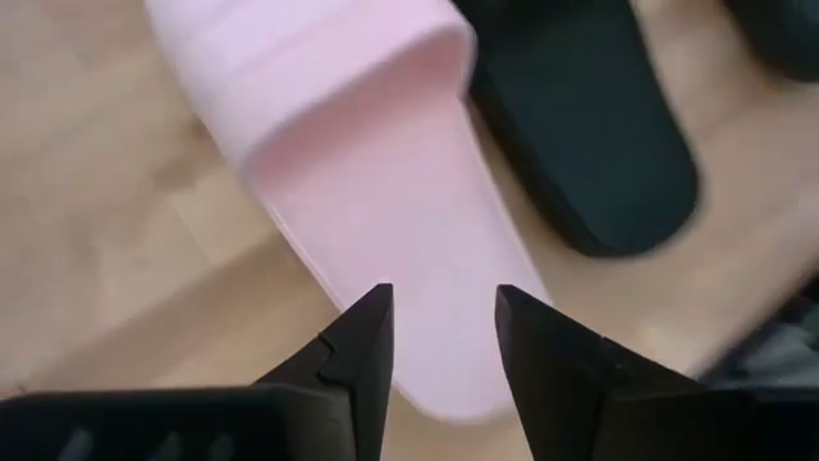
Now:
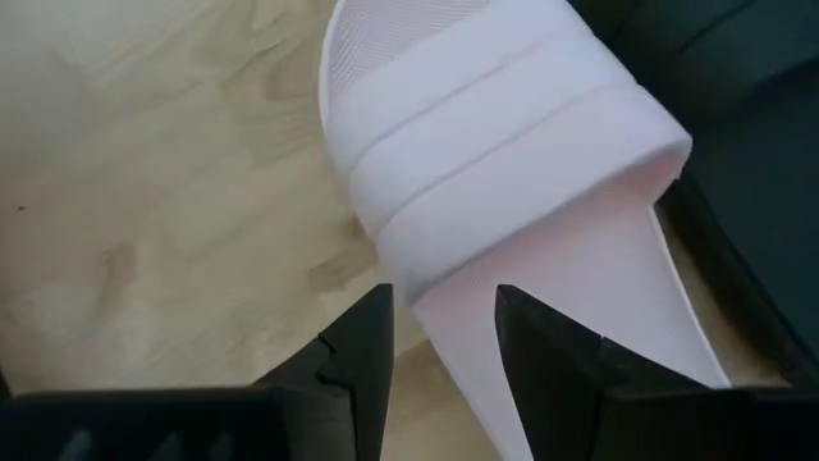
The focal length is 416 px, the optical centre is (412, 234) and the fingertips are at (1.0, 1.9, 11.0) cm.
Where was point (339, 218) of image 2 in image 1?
[179, 120]
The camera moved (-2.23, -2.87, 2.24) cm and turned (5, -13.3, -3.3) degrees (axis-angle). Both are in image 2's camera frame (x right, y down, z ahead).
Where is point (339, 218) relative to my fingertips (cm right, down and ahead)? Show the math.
Match in image 1: (179, 120)
Lens distortion: small
Without the rotation = (179, 120) rotated by (-5, 13.3, 3.3) degrees = (301, 158)
Disparity in y = 158 − 218 = -60 px
Pixels from centre = 158 − 234 = -76 px
Depth = (focal length × move down − pixels from centre × move ahead) / disparity = (416 × (-2.87) − (-76) × 2.24) / (-60) = (-1193.92 − (-170.24)) / (-60) = -1023.68 / (-60) = 17.1 cm
Right of the camera = (x − centre x) × depth / focal length = (339 − 412) × 17.1 / 416 = -3.0 cm
Down from the camera = (y − centre y) × depth / focal length = (218 − 234) × 17.1 / 416 = -0.7 cm
From the fingertips = (right, down, depth) − fingertips = (-3.0, -0.7, 17.1) − (1.0, 1.9, 11.0) = (-4.0, -2.6, 6.1) cm
If I closed now, would that point be between the fingertips? no
